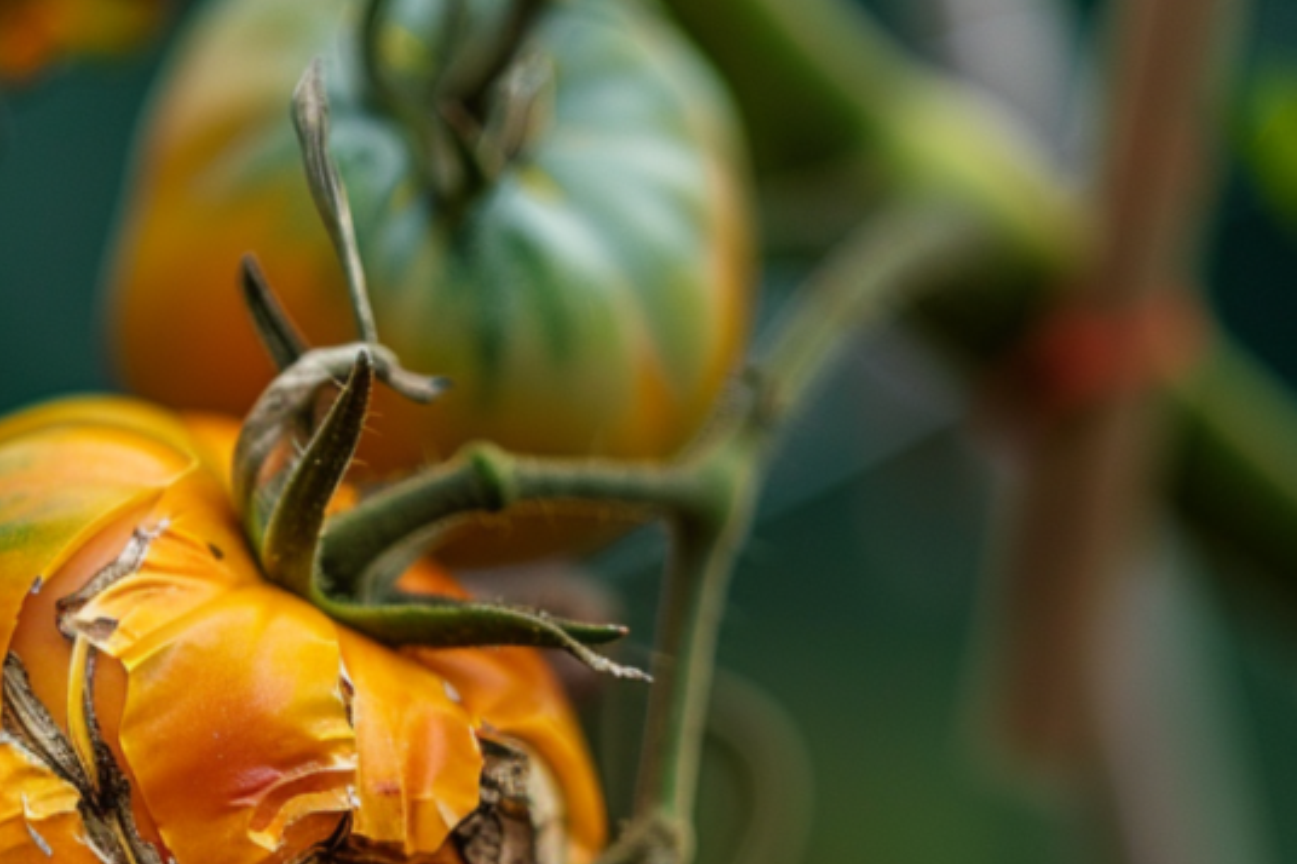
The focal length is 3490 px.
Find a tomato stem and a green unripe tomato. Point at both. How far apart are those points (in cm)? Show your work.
Tomato stem: pixel (698, 625), depth ~ 29.1 cm
Green unripe tomato: pixel (441, 235), depth ~ 32.6 cm
Gap across the image ~ 4.4 cm
Depth gap = 32.6 - 29.1 = 3.5 cm
Distance = sqrt(gap across the image**2 + depth gap**2) = sqrt(4.4**2 + 3.5**2) = 5.6 cm
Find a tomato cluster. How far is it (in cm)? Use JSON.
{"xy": [352, 811], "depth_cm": 25.9}
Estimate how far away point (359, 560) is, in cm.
27.3
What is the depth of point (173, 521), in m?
0.268
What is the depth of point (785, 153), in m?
0.481
